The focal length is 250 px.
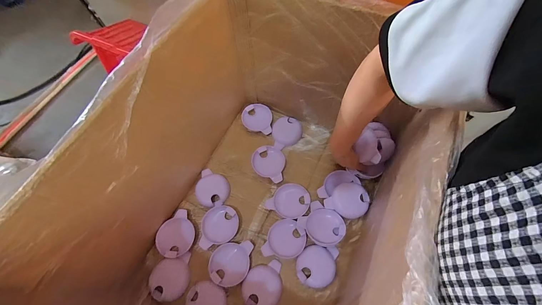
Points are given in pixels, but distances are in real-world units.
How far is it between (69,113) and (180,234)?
168.1cm

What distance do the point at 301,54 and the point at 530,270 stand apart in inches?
19.17

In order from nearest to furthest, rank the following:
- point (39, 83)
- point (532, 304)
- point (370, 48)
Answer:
point (532, 304) < point (370, 48) < point (39, 83)

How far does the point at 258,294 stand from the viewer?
0.533 m

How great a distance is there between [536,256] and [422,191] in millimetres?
111

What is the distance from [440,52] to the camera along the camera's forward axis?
0.742 feet

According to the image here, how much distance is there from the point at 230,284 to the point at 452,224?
45.8 cm

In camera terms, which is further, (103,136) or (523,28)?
(103,136)

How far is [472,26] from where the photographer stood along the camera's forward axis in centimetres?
19.7

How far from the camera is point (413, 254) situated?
0.775 ft

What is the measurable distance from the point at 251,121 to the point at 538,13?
623mm

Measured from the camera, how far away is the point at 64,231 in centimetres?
37.2

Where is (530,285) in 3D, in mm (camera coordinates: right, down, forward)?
(170, 87, 164)

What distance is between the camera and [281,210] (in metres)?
0.613

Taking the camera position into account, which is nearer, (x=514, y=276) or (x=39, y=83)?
(x=514, y=276)

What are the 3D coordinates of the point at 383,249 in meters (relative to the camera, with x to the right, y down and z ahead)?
(0.168, 0.144, 0.371)

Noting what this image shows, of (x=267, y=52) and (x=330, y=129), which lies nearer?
(x=267, y=52)

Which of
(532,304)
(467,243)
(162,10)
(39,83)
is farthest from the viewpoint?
(39,83)

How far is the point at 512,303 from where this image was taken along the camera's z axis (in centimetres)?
17.3

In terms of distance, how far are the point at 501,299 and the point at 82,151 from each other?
46.2cm

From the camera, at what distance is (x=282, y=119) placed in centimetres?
72.2

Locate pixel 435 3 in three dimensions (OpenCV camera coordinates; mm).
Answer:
(148, -135, 226)

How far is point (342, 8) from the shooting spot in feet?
1.396
